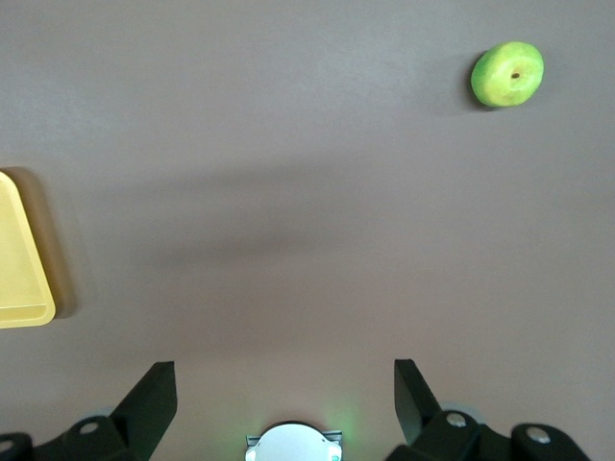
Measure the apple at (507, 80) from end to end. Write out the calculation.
Actual size ~ 7.6 cm
Edges: (507, 42), (507, 106)
Apparent size = 106 - 42 = 64 px
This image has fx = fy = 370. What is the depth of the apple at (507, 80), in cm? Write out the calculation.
Depth = focal length * actual size / apparent size = 370 * 7.6 / 64 = 43.9 cm
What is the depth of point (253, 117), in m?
0.543
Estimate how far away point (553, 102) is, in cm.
53.0
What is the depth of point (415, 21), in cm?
50.2
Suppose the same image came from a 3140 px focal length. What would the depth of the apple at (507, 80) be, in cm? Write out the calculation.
Depth = focal length * actual size / apparent size = 3140 * 7.6 / 64 = 372.9 cm
